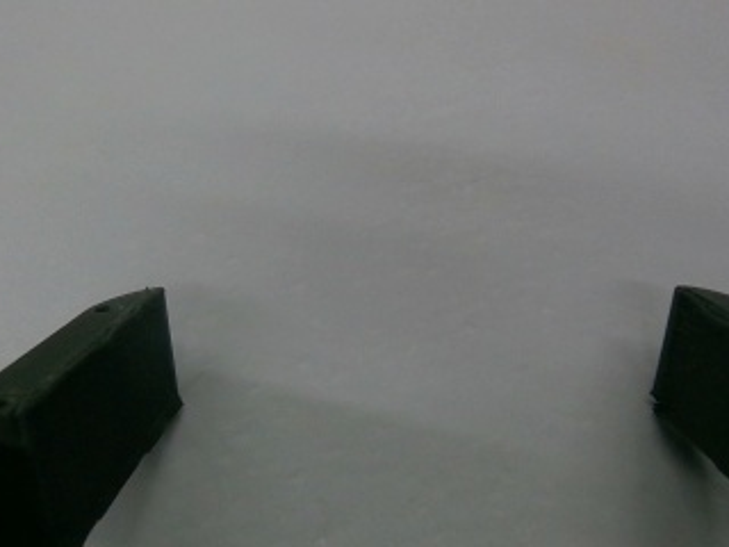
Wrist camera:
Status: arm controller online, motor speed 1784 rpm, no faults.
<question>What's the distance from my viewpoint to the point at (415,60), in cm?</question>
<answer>Looks like 13.7 centimetres.</answer>
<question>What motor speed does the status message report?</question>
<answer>1784 rpm</answer>
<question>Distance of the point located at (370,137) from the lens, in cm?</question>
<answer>Roughly 12.5 centimetres.</answer>
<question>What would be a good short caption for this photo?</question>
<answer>Open gripper over a bare surface</answer>
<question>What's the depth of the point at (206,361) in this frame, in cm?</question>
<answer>Maybe 10.1 centimetres.</answer>
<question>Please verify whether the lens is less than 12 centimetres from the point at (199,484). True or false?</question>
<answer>True</answer>
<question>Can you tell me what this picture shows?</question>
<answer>Two dark gripper fingers stand apart at the left and right edges, with only a plain, softly shadowed gray surface between them.</answer>
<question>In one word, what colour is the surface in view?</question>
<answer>Gray</answer>
